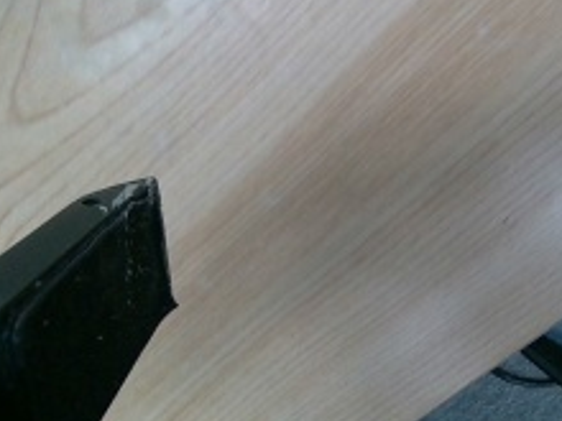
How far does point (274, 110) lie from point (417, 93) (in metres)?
0.033

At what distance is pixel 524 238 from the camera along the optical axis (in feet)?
0.403

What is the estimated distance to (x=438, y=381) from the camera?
142mm

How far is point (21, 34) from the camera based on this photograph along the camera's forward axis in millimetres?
136

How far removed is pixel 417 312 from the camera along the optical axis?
137mm

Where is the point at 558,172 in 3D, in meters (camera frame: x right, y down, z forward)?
(0.062, -0.008, 0.115)

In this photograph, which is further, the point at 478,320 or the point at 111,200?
the point at 478,320

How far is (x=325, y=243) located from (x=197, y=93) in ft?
0.151

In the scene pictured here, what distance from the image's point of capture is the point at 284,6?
11.9cm

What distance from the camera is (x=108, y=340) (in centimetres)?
8.1

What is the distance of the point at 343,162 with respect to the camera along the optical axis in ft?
0.418

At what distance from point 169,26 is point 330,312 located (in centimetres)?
7.8

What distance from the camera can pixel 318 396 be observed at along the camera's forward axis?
15.3cm

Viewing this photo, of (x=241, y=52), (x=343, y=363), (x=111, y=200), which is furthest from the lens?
(x=343, y=363)

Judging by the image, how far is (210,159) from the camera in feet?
0.445

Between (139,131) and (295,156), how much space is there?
3.8cm

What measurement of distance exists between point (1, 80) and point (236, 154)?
0.191 feet

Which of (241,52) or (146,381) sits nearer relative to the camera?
(241,52)

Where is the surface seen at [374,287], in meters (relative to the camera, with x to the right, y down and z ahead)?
(0.023, 0.019, 0.137)

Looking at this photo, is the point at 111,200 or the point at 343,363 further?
the point at 343,363

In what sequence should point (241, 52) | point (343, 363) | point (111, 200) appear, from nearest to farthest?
point (111, 200)
point (241, 52)
point (343, 363)

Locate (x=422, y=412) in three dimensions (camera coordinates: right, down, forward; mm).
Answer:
(38, 55, 147)

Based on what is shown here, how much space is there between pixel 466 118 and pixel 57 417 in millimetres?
92
